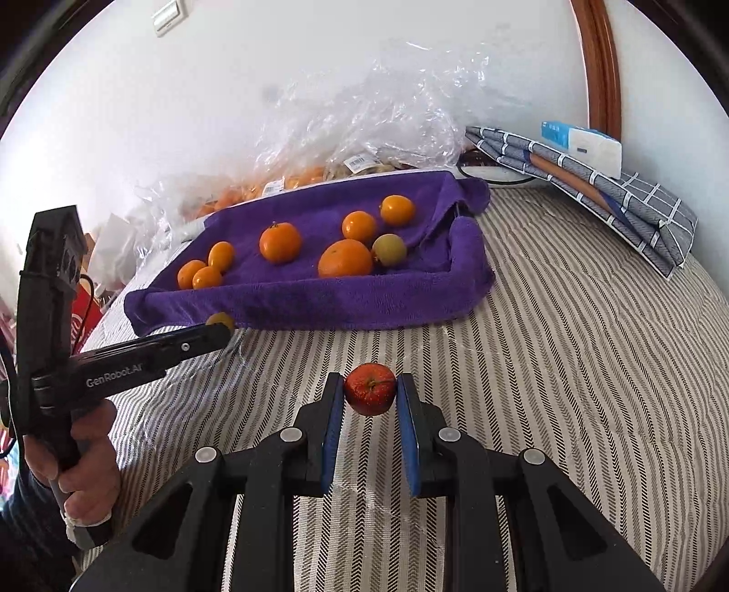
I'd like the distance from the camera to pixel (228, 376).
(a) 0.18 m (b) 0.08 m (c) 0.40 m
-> a
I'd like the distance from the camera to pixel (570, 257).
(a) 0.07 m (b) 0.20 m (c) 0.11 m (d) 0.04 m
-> b
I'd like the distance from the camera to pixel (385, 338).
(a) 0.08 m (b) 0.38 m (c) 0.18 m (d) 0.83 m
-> c
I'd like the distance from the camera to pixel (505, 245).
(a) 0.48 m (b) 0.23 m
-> b
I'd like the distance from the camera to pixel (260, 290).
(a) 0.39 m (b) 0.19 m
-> b
